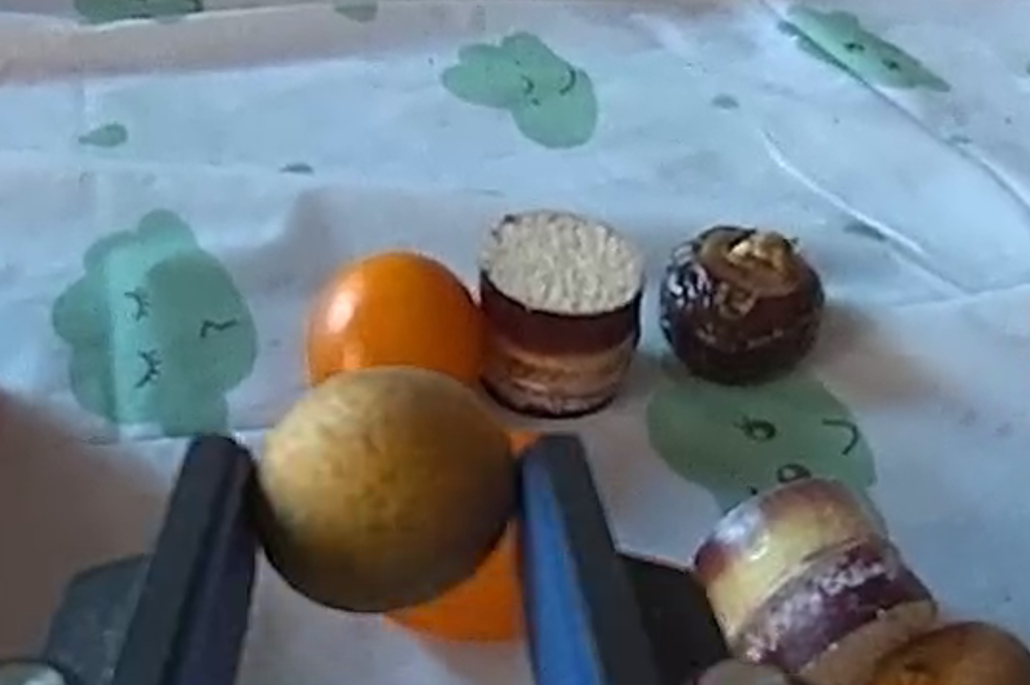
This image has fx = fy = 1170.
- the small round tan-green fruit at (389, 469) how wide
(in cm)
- 2.5 cm.
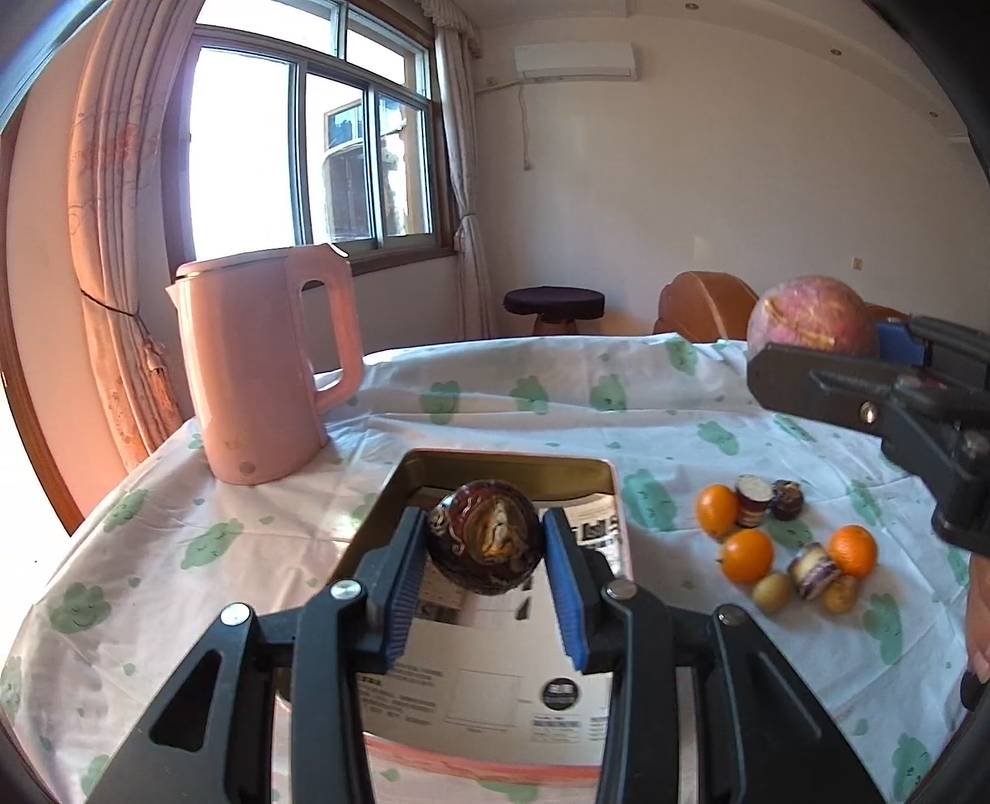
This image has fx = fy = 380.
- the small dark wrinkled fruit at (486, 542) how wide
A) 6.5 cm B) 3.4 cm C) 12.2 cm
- B
